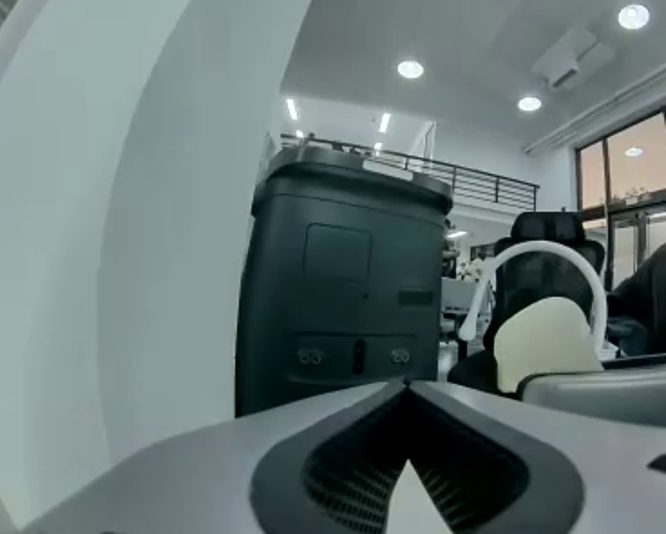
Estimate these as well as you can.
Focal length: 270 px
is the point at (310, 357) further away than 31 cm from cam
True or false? true
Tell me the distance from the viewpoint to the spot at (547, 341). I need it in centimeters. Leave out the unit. 9.7
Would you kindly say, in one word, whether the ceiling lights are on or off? On
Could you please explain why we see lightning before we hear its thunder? Light travels through air much faster than sound does.
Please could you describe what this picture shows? A dark, boxy object stands beside a white wall or column in a bright indoor space, with a black mesh-backed chair, a pale curved object, an upper-level railing and large windows beyond it, and part of a gripper in the foreground.
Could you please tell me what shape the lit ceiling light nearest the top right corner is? It is round.
